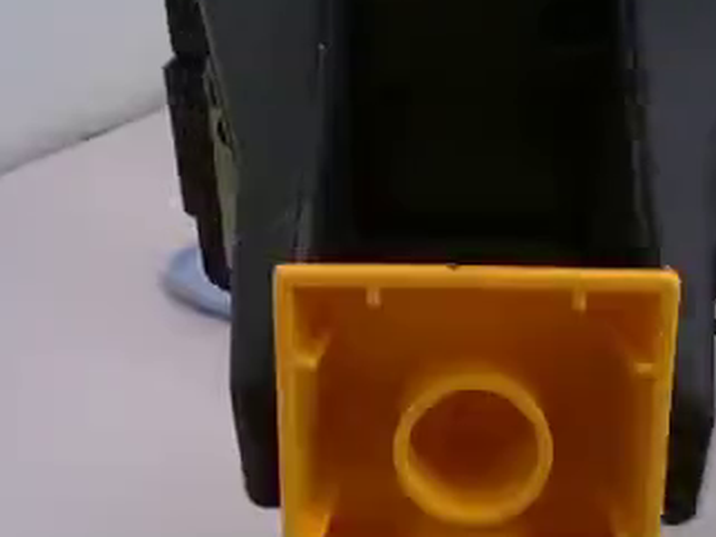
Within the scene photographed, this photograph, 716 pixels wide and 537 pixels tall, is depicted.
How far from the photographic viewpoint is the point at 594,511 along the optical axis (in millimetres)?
73

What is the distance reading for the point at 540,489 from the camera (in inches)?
2.63

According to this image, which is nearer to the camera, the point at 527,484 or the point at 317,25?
the point at 527,484

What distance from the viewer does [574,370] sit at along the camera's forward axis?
2.73 inches

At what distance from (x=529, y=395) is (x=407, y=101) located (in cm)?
7.9

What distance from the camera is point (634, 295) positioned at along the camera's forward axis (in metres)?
0.07

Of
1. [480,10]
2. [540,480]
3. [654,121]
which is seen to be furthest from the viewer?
[480,10]

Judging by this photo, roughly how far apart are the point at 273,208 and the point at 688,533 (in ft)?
1.57

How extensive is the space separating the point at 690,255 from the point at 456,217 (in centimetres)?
6.6

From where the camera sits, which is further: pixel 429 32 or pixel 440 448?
pixel 429 32

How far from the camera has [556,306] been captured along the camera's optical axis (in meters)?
0.07

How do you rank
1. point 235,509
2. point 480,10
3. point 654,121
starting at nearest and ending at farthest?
point 654,121
point 480,10
point 235,509

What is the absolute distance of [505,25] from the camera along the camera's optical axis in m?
0.13

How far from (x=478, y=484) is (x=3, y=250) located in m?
0.57

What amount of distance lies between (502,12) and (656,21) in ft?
0.09

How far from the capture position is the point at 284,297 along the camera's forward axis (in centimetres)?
6.8

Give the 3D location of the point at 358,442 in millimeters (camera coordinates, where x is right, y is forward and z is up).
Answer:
(0, 74, -15)

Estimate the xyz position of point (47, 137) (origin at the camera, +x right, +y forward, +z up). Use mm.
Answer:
(-249, 751, 106)

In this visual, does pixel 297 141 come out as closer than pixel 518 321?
No

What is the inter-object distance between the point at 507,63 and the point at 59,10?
2.119 feet

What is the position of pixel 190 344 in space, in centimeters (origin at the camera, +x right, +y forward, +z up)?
(-10.0, 54.2, -4.7)

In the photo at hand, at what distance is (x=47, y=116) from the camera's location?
73.8cm

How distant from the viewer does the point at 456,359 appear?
0.229 feet
